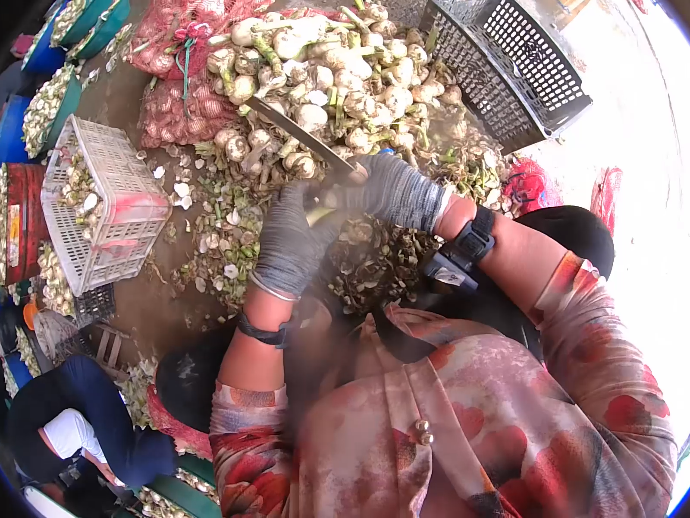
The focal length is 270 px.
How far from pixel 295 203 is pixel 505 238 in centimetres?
22.9

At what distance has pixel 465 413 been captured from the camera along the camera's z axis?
0.542 ft

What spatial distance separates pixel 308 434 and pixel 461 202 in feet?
0.91

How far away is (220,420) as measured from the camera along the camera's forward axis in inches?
9.62

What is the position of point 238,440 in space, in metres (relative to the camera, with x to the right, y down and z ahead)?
(-0.122, 0.206, 0.232)

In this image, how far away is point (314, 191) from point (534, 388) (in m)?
0.32

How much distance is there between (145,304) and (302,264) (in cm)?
84.3

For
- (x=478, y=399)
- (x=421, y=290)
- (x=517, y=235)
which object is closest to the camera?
(x=478, y=399)

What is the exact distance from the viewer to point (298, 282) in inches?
11.23

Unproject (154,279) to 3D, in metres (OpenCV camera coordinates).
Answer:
(-0.658, 0.068, 0.741)

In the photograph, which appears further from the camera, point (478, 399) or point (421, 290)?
point (421, 290)

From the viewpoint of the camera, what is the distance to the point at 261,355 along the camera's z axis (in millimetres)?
271

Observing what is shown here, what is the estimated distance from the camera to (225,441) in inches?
9.08

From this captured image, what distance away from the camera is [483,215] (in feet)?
0.80

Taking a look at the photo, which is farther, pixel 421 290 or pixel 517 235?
pixel 421 290

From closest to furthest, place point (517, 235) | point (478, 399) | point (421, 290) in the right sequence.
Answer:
point (478, 399), point (517, 235), point (421, 290)

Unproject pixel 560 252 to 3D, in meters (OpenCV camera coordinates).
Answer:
(0.230, -0.008, 0.215)

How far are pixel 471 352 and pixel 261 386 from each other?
229mm

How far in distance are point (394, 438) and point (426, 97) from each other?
642 millimetres

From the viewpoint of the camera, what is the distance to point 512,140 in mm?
519

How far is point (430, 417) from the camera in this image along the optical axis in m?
0.17

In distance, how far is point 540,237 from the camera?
22.5cm
